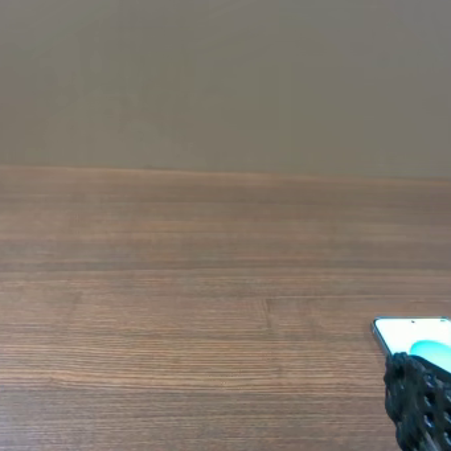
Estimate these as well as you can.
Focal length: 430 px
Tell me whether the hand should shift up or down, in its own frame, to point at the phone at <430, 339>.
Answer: Move the gripper down.
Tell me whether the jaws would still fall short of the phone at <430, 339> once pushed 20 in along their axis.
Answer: no
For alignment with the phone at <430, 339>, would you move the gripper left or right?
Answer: The phone at <430, 339>? right.
